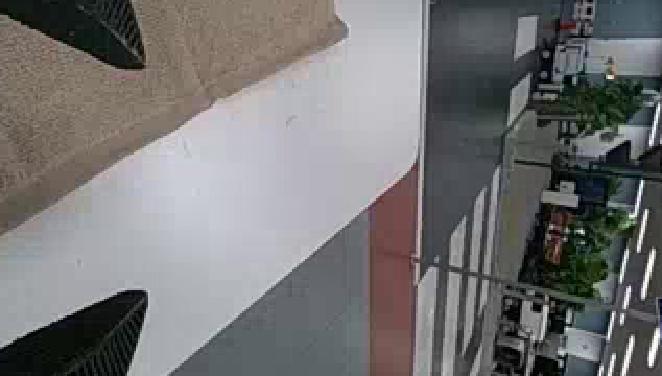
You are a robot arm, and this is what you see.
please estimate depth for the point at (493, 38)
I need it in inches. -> about 191.4 inches
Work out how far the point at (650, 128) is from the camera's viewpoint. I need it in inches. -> about 494.2 inches
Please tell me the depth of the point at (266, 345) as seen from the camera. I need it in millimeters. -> about 1978 millimeters
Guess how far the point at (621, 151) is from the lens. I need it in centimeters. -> about 585.9 centimeters
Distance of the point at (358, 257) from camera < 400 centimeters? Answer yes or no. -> yes
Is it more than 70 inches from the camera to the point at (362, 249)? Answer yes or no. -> yes
